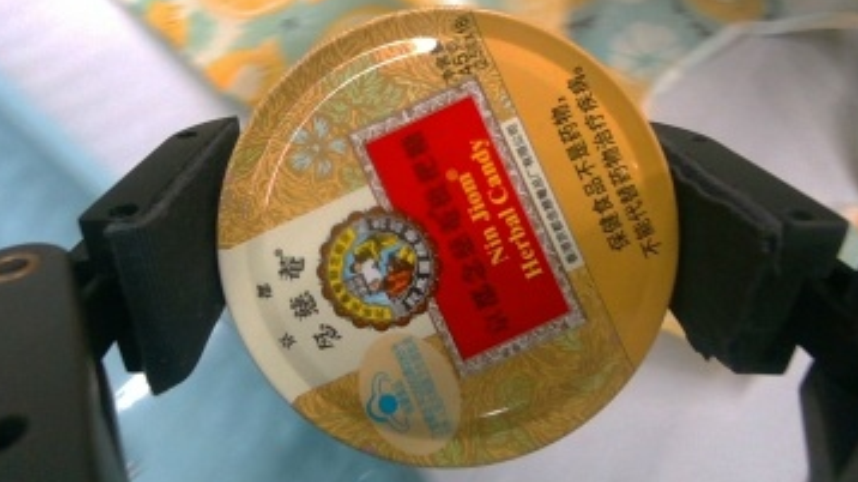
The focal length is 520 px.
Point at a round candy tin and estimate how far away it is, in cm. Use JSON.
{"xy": [446, 224], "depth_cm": 7.3}
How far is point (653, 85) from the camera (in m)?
0.26
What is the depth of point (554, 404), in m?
0.07
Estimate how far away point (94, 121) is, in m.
0.21
